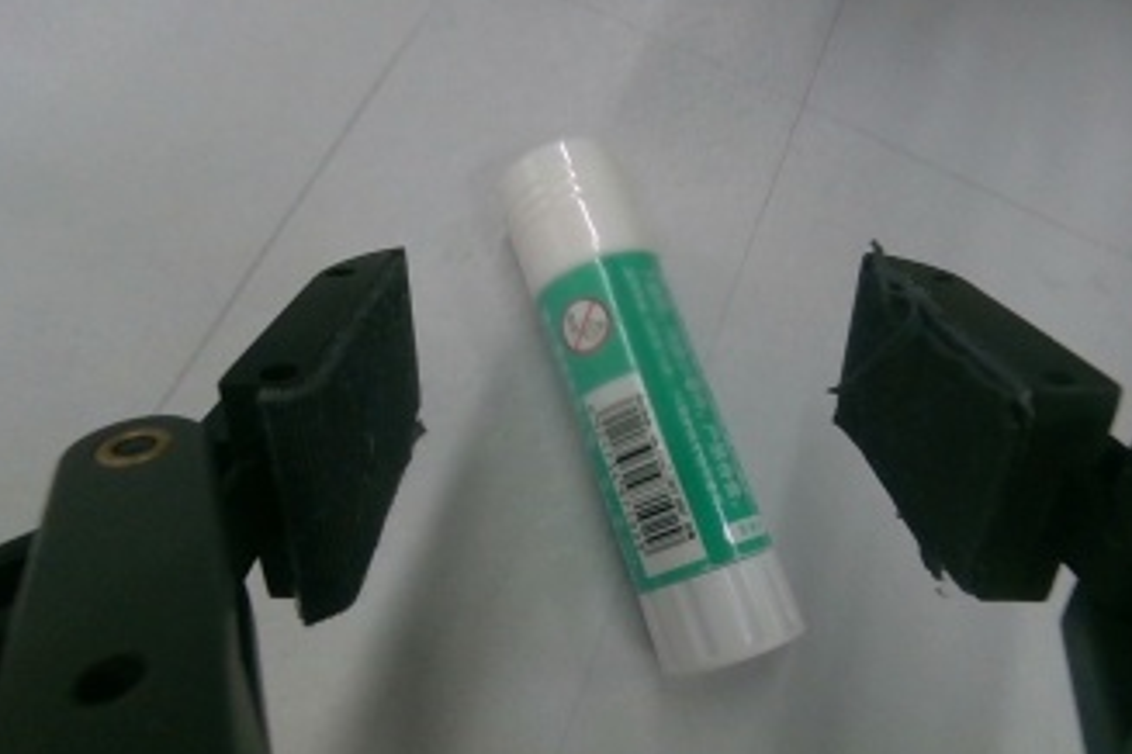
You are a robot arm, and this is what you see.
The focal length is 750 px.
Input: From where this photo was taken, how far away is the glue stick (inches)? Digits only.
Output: 4.9
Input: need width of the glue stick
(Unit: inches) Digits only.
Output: 0.9
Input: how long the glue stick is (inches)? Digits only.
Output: 3.8
